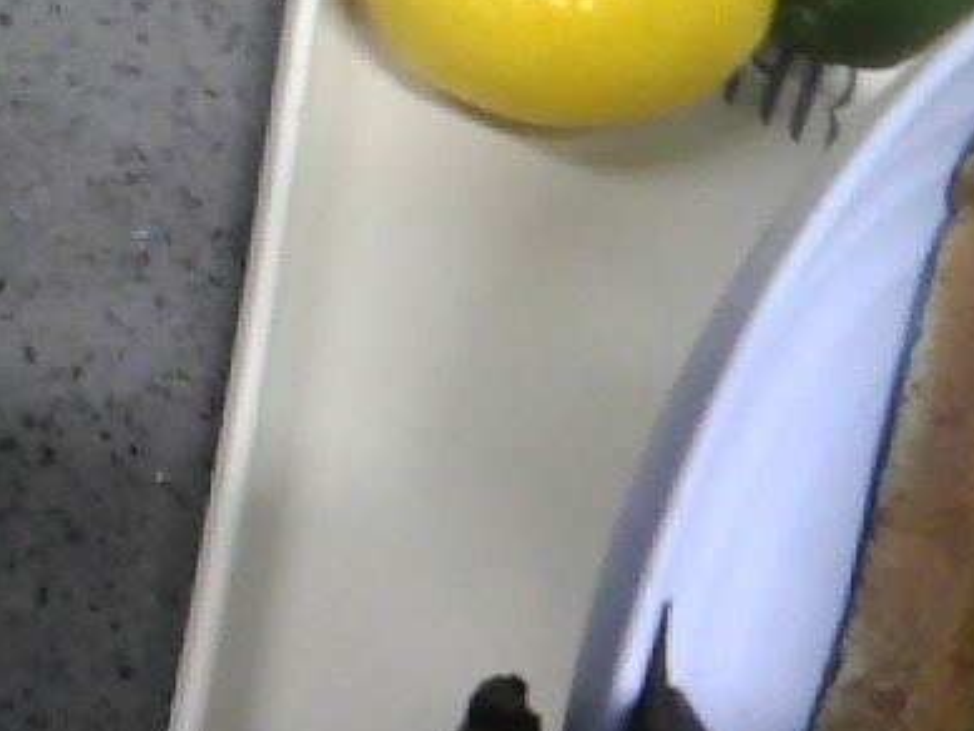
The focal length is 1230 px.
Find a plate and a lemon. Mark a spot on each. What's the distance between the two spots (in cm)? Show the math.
Plate: at (746, 508), depth ≈ 13.9 cm
Lemon: at (545, 33), depth ≈ 19.6 cm
Gap across the image ≈ 7.8 cm
Depth gap = 19.6 - 13.9 = 5.7 cm
Total distance = √(gap across the image² + depth gap²) = √(7.8² + 5.7²) = 9.7 cm
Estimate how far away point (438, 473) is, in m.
0.219
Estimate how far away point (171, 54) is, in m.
0.198
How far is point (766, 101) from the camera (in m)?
0.283
